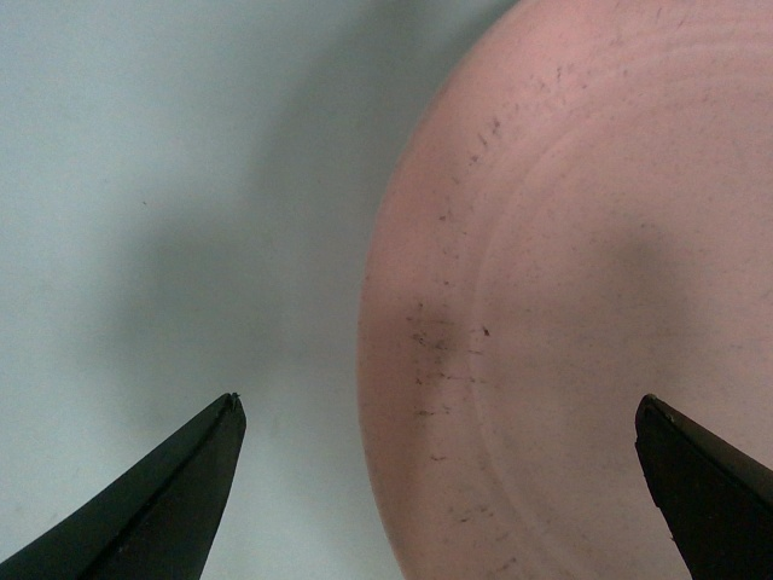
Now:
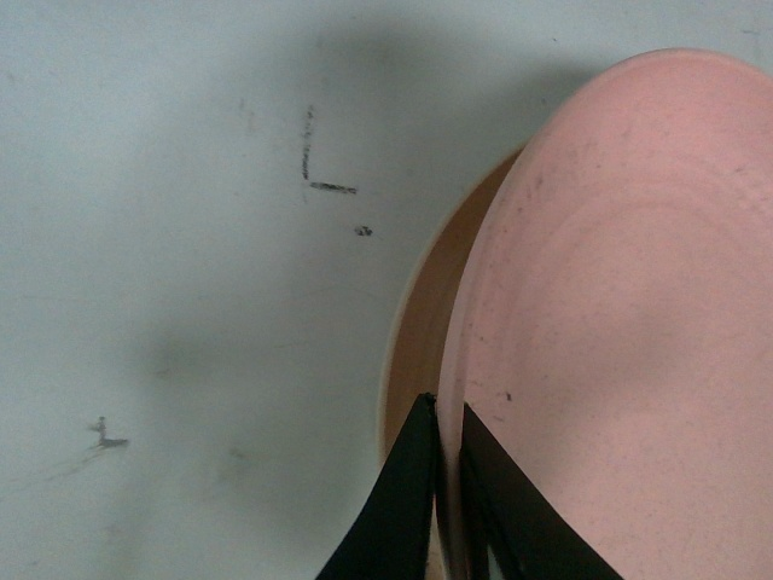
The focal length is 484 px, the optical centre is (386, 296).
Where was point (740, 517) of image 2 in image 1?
out of view
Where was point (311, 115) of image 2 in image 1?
out of view
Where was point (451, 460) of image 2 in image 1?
on the gripper
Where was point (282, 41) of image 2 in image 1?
out of view
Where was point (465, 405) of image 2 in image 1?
on the gripper
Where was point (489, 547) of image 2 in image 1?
on the gripper
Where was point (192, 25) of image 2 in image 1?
out of view
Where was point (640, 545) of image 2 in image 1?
out of view
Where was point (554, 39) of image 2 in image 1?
out of view
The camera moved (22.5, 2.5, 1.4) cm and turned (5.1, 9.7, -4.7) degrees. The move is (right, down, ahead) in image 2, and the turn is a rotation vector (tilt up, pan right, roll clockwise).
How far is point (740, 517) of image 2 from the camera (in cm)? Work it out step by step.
Same point in image 1: out of view, so can't triangulate
Depth by eye: about 15.8 cm
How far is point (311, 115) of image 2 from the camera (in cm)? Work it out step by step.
Same point in image 1: out of view, so can't triangulate
Depth by eye: about 18.0 cm
